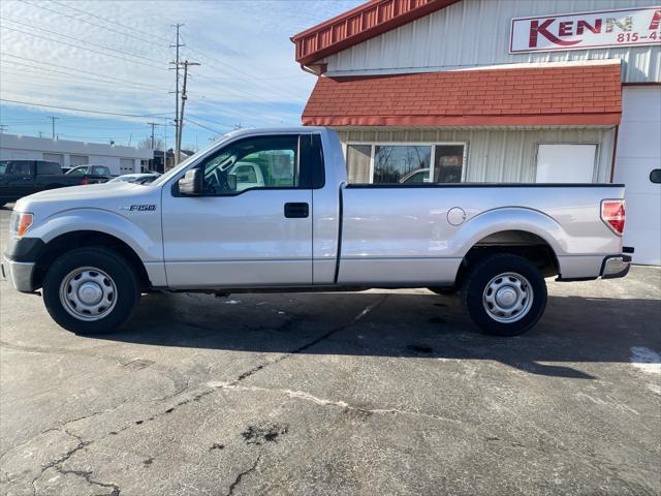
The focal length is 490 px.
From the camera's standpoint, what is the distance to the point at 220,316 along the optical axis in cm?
575

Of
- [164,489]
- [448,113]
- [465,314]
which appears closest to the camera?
[164,489]

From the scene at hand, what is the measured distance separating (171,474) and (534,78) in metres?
9.70

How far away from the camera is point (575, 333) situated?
17.6 ft

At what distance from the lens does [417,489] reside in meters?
2.60

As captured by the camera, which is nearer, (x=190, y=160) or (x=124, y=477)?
(x=124, y=477)

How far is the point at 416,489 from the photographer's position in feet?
8.54

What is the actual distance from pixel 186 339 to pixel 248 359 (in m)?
0.89

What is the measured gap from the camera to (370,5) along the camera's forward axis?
1082cm

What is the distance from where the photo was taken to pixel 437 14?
10.6 metres

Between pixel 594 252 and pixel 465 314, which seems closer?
pixel 594 252

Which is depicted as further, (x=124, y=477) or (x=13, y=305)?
(x=13, y=305)

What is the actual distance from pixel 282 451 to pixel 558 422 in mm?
1894

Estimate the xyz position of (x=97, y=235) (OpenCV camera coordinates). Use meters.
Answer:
(-2.30, -0.13, 4.83)

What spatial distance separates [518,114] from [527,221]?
5045 mm

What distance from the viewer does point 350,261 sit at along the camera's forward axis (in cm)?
486

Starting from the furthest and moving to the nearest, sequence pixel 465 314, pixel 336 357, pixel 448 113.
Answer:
pixel 448 113
pixel 465 314
pixel 336 357

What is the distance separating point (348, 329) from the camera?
209 inches

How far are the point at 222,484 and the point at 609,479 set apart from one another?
2133mm

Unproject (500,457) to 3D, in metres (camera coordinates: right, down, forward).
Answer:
(1.01, 1.24, 2.91)

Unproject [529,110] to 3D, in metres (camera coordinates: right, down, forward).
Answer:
(3.68, -2.55, 9.07)

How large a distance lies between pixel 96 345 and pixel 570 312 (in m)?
5.53

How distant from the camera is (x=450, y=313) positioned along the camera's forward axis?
19.9 ft
